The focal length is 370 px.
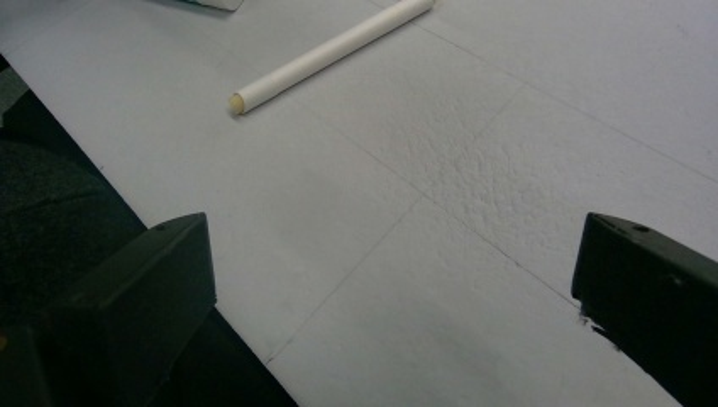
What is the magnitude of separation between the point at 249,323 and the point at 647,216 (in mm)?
193

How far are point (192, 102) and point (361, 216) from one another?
0.442 ft

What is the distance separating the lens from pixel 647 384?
0.14 metres

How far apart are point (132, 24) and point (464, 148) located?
0.26m

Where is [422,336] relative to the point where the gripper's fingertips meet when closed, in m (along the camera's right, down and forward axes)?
(0.019, 0.052, 0.048)

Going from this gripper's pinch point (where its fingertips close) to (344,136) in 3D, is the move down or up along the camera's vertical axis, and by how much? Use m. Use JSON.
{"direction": "up", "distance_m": 0.044}

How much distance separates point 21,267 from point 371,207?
7.12 inches

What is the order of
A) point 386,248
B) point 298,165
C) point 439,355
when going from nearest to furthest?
point 439,355 < point 386,248 < point 298,165

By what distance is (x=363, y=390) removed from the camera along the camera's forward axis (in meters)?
0.15

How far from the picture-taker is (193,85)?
23.7cm

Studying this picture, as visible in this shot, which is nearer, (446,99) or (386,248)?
(386,248)

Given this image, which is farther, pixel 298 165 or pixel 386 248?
pixel 298 165

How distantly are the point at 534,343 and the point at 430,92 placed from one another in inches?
5.54

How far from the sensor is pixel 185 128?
0.22 meters

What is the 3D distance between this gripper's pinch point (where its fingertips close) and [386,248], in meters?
0.07

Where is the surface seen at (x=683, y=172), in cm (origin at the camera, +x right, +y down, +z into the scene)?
(15.9, -1.5, 17.9)

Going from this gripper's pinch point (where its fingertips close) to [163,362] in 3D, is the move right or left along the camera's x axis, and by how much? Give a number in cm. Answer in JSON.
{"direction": "left", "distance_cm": 4.6}

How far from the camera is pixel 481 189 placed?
0.610ft

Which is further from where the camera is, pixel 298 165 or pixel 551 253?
pixel 298 165

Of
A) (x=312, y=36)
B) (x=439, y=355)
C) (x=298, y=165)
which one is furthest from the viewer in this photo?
(x=312, y=36)

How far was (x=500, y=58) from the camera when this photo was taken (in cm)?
21.9

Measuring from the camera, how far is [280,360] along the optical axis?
0.534ft

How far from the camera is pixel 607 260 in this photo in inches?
3.20

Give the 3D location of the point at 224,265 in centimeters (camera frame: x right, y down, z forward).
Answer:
(-6.7, 3.1, 18.4)

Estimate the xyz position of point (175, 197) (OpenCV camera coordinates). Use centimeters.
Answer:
(-10.2, -0.3, 20.4)

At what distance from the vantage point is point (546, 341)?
6.08 inches

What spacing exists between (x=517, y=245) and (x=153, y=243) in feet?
0.50
